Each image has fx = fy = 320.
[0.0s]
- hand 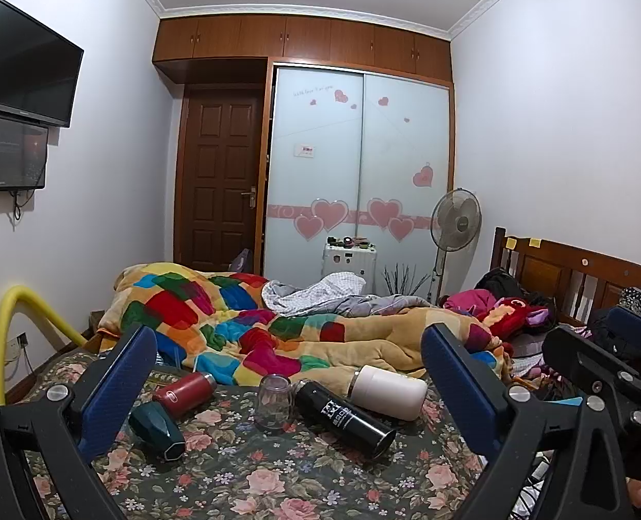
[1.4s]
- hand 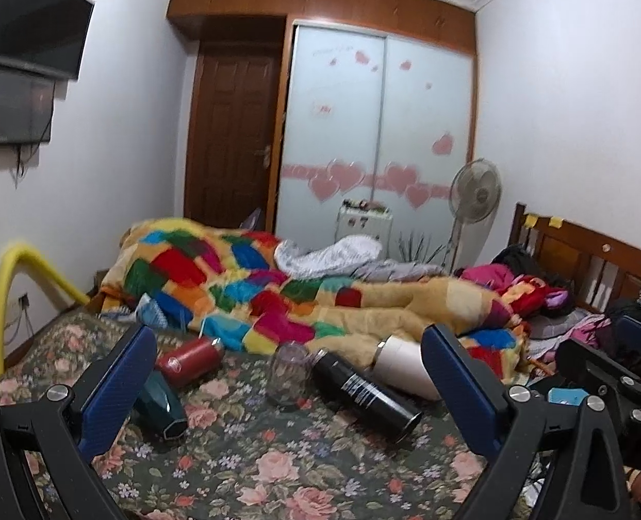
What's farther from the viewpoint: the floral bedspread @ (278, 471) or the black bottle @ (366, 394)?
the black bottle
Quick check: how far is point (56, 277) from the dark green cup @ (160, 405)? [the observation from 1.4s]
~1301 mm
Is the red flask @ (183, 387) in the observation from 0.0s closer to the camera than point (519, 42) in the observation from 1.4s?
yes
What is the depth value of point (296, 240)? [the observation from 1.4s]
~2403 mm
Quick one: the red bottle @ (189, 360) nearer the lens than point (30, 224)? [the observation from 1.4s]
yes
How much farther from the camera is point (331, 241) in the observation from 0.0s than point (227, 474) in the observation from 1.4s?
1923 mm
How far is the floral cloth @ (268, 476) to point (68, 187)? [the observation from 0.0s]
~1699 mm
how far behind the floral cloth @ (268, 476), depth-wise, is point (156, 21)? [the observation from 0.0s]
~1409 mm
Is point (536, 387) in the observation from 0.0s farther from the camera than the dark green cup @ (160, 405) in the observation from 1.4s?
yes
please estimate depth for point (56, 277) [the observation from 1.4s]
~1125 mm
